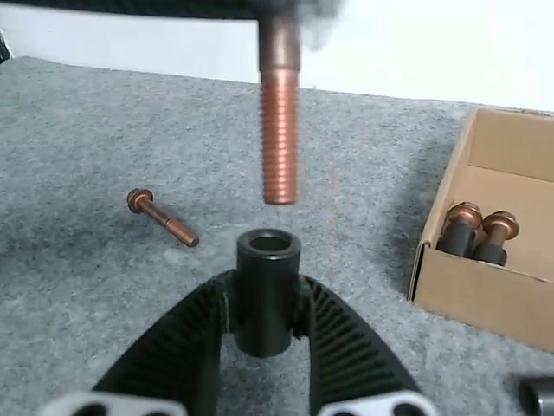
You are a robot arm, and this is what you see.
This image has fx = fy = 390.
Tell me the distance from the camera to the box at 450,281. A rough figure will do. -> 19 centimeters.
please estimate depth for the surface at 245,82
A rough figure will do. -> 49 centimeters.
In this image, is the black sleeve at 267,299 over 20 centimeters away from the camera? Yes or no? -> No.
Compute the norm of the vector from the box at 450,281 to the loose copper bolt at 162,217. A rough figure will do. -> 19 centimeters.
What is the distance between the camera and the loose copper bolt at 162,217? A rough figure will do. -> 28 centimeters.
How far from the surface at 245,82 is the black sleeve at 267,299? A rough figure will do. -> 42 centimeters.
